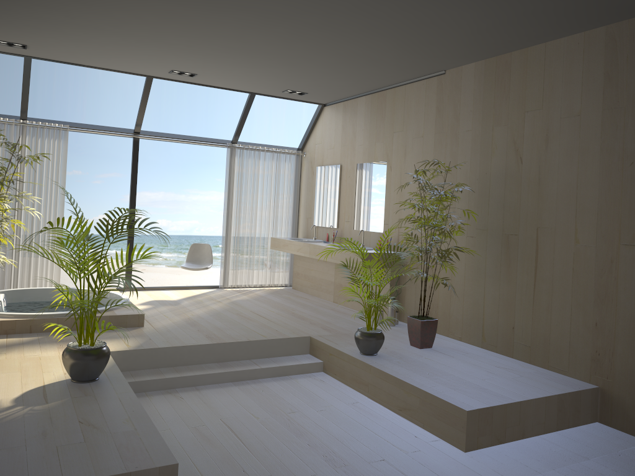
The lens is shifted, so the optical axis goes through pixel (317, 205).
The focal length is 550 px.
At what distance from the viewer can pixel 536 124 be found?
15.6ft

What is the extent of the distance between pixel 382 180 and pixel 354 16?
8.77 feet

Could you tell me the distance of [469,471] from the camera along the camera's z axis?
10.5 feet

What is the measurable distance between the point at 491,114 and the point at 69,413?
4.23 metres

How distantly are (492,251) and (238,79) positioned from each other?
11.9 feet

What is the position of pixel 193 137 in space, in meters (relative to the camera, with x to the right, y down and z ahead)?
(-1.75, -0.96, 7.73)

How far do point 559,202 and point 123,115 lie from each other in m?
15.1

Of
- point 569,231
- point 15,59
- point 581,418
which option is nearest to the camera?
point 581,418

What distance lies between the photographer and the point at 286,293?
7828 mm

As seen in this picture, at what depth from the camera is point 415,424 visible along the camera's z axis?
3.88 metres

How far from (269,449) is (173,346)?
1.59 m

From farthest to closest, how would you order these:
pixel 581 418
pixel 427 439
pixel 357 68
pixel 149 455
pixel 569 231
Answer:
pixel 357 68 → pixel 569 231 → pixel 581 418 → pixel 427 439 → pixel 149 455

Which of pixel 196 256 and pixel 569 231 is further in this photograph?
pixel 196 256

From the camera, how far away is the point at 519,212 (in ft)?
15.9

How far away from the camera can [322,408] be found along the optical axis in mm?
4110

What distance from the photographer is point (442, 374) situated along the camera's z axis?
4.24 m

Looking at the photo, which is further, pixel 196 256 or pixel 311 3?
pixel 196 256

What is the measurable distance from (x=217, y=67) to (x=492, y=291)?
3.77m

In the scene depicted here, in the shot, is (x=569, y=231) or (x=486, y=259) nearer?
(x=569, y=231)

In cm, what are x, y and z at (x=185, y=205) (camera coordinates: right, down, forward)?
(-427, 1, 1771)

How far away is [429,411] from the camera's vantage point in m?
3.77

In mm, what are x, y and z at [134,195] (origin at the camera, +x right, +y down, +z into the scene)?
(-2442, -128, 7341)

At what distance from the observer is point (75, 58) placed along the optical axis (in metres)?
6.11
